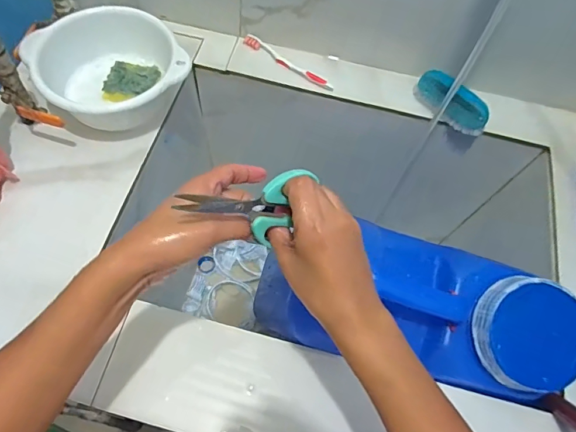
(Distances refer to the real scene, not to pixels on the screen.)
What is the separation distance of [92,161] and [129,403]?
34.1 cm

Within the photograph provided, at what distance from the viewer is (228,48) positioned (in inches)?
28.54

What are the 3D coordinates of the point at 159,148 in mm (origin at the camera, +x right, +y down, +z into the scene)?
(-204, -105, 646)

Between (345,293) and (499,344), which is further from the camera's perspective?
(499,344)

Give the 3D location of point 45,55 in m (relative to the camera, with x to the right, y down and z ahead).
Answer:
(-0.363, -0.239, 0.605)

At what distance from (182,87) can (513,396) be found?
0.624 m

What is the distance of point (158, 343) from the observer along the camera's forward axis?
0.473 m

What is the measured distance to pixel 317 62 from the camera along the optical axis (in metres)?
0.719

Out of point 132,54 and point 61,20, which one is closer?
point 61,20

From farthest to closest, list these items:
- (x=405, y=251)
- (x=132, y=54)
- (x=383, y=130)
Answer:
(x=383, y=130) > (x=132, y=54) > (x=405, y=251)

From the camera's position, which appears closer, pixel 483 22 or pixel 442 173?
pixel 483 22

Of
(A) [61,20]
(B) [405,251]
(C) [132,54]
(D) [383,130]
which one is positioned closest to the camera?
(B) [405,251]

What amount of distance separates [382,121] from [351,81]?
9.2 centimetres

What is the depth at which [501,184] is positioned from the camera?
2.575 feet

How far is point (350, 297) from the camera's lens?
30.8 centimetres

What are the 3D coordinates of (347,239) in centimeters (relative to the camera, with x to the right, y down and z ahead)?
(4.2, 1.8, 31.2)

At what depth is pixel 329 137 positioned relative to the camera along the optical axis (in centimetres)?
79.5

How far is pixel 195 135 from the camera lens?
0.791m

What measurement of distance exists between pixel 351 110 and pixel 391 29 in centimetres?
13.9

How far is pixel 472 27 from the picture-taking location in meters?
0.631

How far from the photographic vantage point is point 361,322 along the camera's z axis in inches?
12.15

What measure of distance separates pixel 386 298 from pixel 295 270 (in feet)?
0.744

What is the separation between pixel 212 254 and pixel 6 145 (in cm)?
47.6
